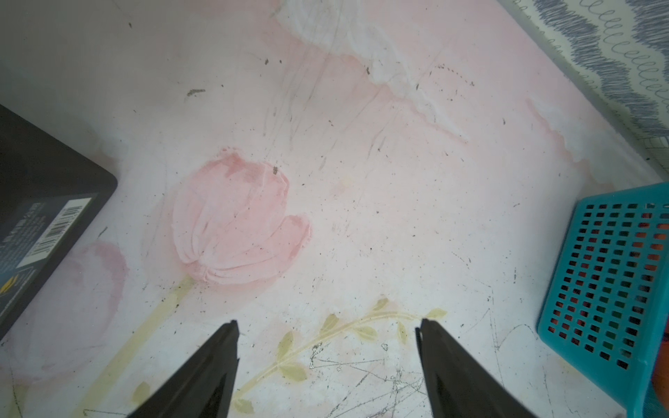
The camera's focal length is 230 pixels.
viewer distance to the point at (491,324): 29.9 centimeters
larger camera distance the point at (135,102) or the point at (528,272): the point at (528,272)
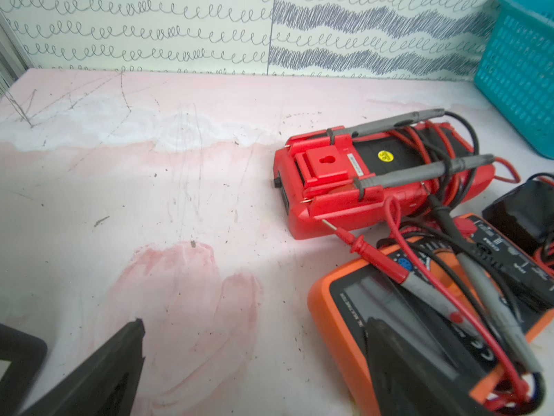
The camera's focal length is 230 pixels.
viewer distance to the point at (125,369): 7.8 centimeters
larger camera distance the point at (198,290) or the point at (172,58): the point at (172,58)
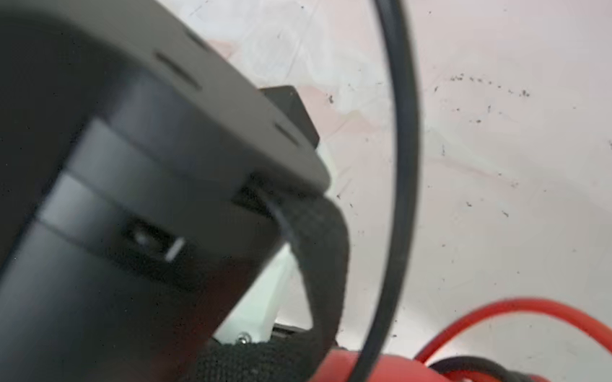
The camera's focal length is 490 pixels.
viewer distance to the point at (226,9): 42.0 centimeters
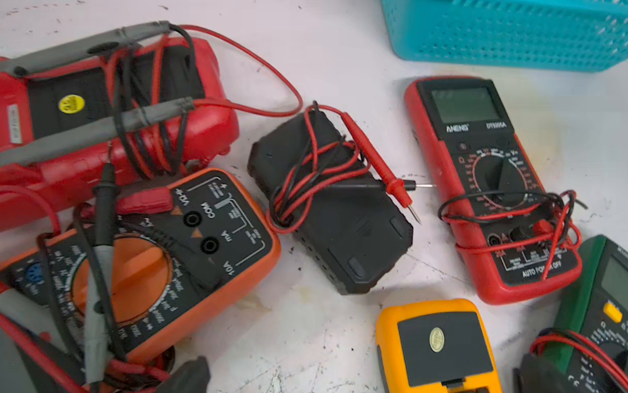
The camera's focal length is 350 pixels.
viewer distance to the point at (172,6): 33.2 centimeters
